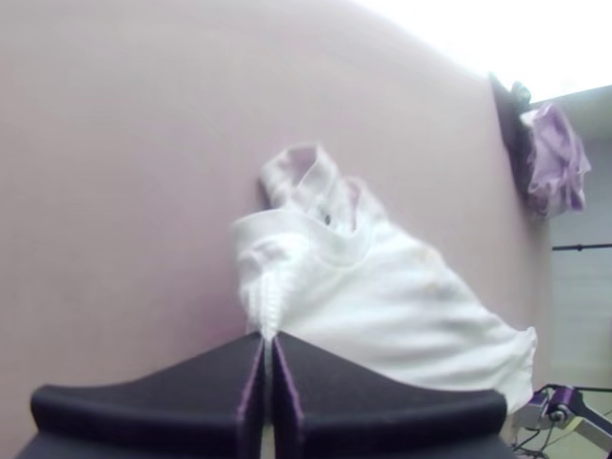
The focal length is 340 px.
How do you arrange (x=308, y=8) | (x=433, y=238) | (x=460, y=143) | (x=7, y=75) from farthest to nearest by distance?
(x=460, y=143)
(x=433, y=238)
(x=308, y=8)
(x=7, y=75)

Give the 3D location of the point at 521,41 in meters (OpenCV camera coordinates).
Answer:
(0.514, -0.441, 0.591)

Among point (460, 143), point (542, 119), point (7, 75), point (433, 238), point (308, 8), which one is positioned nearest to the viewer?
point (7, 75)

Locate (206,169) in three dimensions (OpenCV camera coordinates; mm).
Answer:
(-59, -37, 198)

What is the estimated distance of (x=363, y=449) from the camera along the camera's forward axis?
38 mm

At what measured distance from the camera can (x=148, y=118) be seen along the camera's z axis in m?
0.178

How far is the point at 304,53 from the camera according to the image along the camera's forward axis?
0.260 metres

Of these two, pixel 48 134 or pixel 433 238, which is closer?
pixel 48 134

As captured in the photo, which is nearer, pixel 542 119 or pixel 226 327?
pixel 226 327

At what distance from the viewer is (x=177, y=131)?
18.9 cm

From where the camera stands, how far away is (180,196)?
186mm

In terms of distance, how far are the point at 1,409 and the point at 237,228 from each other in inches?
6.79

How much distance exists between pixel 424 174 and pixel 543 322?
603 mm

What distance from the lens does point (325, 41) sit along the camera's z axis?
0.913ft

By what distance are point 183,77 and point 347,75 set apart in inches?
6.08

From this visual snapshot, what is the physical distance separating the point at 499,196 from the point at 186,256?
1.585 feet

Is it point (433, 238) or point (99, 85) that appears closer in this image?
point (99, 85)

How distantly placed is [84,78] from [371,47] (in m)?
0.276

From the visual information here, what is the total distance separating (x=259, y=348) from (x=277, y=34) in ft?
0.819

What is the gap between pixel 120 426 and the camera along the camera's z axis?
0.034 m

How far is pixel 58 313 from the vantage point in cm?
13.6

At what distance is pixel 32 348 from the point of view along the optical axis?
0.408ft

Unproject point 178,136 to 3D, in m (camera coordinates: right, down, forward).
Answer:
(-0.075, -0.057, 0.189)
